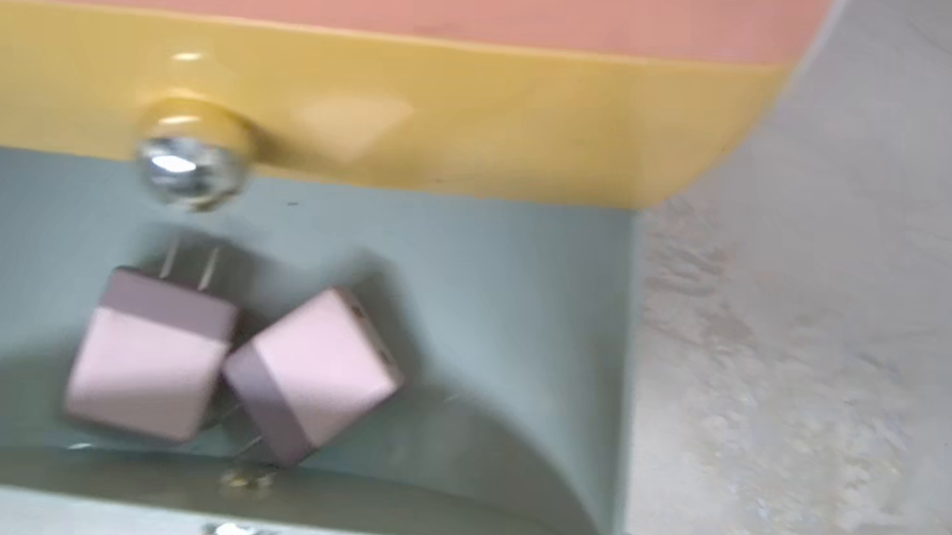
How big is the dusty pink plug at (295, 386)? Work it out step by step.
Real size ≈ 4.9 cm
Opposite edges: (249, 417), (376, 334)
Size in the image = √((376 − 249)² + (417 − 334)²) = 152 px
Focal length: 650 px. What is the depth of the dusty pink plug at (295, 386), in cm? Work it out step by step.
Depth = focal length × real size / size in the image = 650 × 4.9 / 152 = 21.0 cm
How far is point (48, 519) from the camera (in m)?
0.254
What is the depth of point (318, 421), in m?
0.218
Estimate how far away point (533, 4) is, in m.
0.088
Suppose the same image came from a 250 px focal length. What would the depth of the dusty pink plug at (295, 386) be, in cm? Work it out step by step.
Depth = focal length × real size / size in the image = 250 × 4.9 / 152 = 8.1 cm
